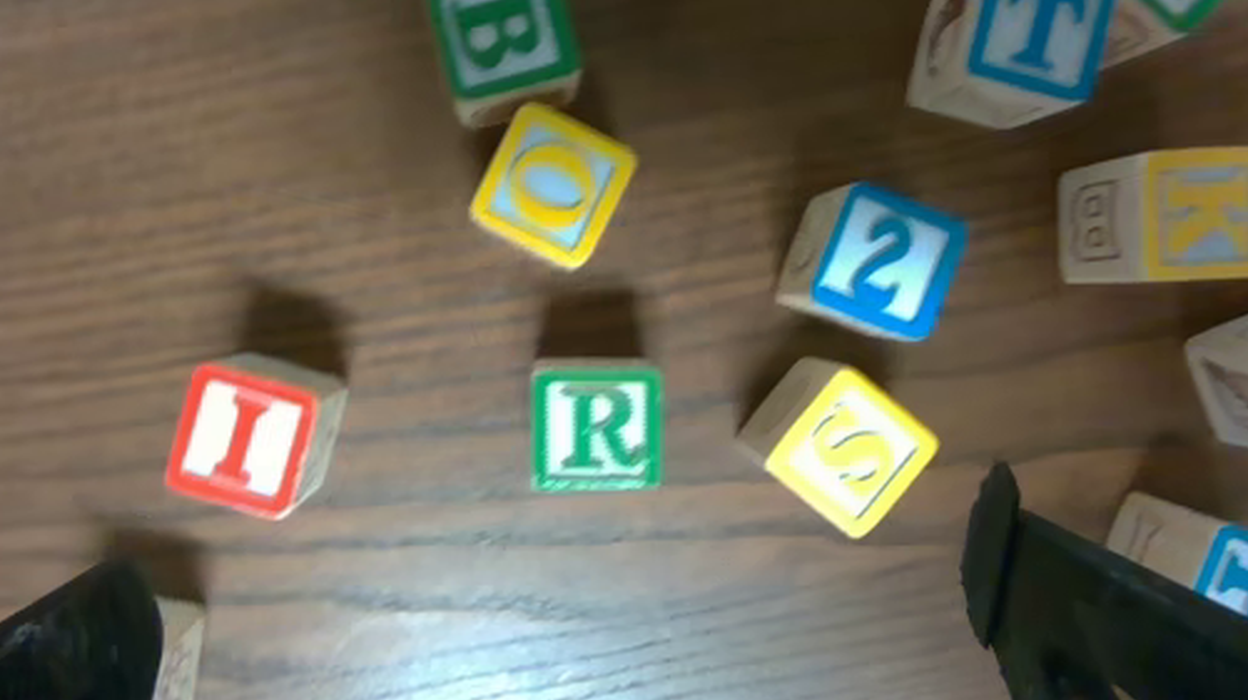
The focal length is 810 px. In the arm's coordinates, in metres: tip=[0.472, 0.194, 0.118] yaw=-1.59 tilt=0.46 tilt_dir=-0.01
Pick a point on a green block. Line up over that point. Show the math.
Green block: at (596, 404)
Going straight down, the gripper lands at: (545, 477)
Offset right in the image ~ 0.012 m
Offset up in the image ~ 0.017 m
Image right, in the arm's axes = (cos(yaw), sin(yaw)) = (cos(-1.59), sin(-1.59)) = (-0.019, -1.000)
Image up, in the arm's axes = (-sin(yaw), cos(yaw)) = (1.000, -0.019)
Move = offset right * image right + offset up * image up = 0.012 * (-0.019, -1.000) + 0.017 * (1.000, -0.019) = (0.017, -0.012) m
New position = tip + move = (0.472, 0.194) + (0.017, -0.012) = (0.489, 0.182) m
Length of the move = sqrt(0.017**2 + (-0.012)**2) = 0.021 m
Lined up already (within 0.02 m)? 0.021 >= 0.02, so no
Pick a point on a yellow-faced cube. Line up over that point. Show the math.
Yellow-faced cube: at (554, 188)
Going straight down, the gripper lands at: (545, 477)
Offset right in the image ~ 0.002 m
Offset up in the image ~ 0.066 m
Image right, in the arm's axes = (cos(yaw), sin(yaw)) = (cos(-1.59), sin(-1.59)) = (-0.019, -1.000)
Image up, in the arm's axes = (-sin(yaw), cos(yaw)) = (1.000, -0.019)
Move = offset right * image right + offset up * image up = 0.002 * (-0.019, -1.000) + 0.066 * (1.000, -0.019) = (0.066, -0.003) m
New position = tip + move = (0.472, 0.194) + (0.066, -0.003) = (0.538, 0.191) m
Length of the move = sqrt(0.066**2 + (-0.003)**2) = 0.066 m
Lined up already (within 0.02 m)? 0.066 >= 0.02, so no
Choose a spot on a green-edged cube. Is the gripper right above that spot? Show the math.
Green-edged cube: at (496, 3)
Going straight down, the gripper lands at: (545, 477)
Offset right in the image ~ -0.012 m
Offset up in the image ~ 0.108 m
Image right, in the arm's axes = (cos(yaw), sin(yaw)) = (cos(-1.59), sin(-1.59)) = (-0.019, -1.000)
Image up, in the arm's axes = (-sin(yaw), cos(yaw)) = (1.000, -0.019)
Move = offset right * image right + offset up * image up = -0.012 * (-0.019, -1.000) + 0.108 * (1.000, -0.019) = (0.108, 0.010) m
New position = tip + move = (0.472, 0.194) + (0.108, 0.010) = (0.580, 0.204) m
Length of the move = sqrt(0.108**2 + 0.010**2) = 0.108 m
Lined up (within 0.02 m)? 0.108 >= 0.02, so no
